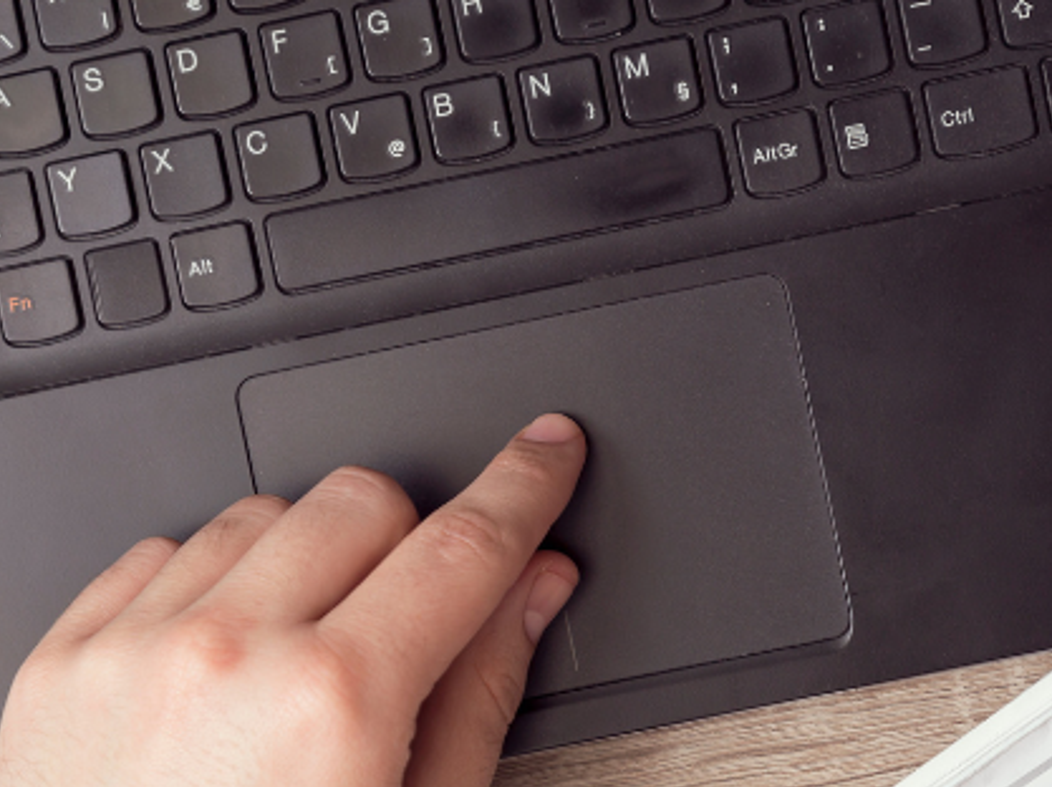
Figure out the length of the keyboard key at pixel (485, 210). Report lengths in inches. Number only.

3.7

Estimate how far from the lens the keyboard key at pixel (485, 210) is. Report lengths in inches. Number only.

14.0

